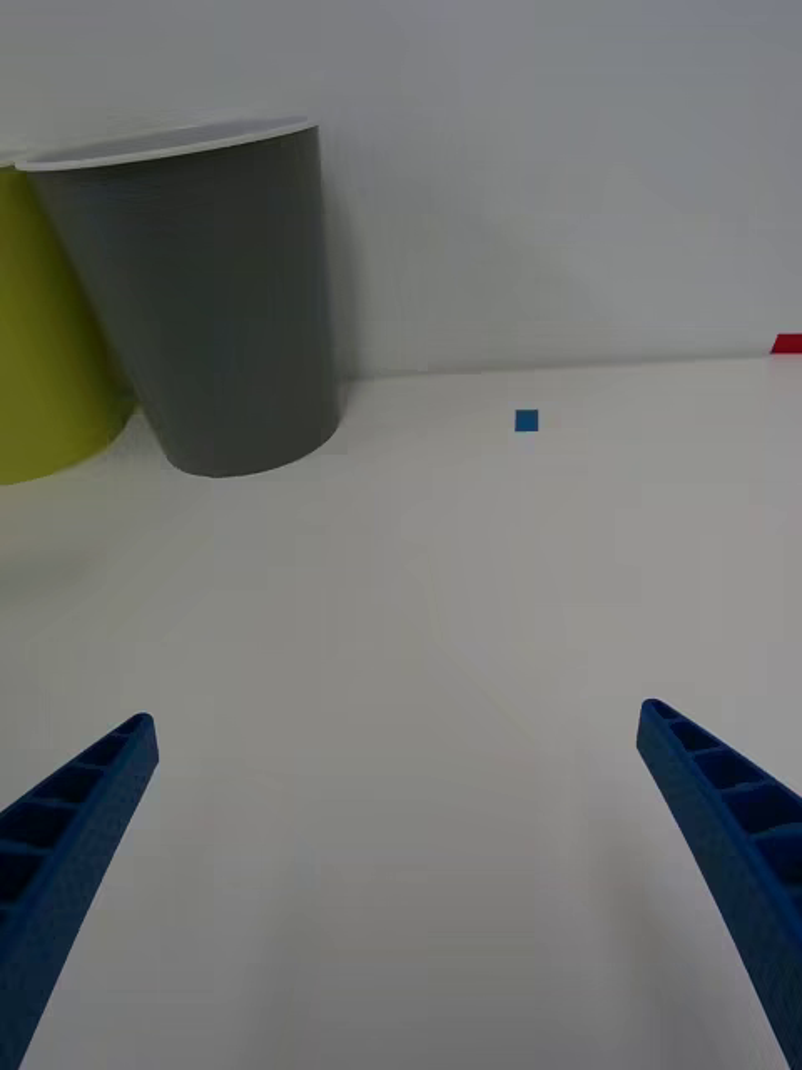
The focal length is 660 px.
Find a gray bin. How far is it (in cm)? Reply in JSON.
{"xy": [211, 291], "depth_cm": 44.8}
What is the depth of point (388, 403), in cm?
61.6
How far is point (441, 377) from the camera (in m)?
0.648
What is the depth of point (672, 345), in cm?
59.3
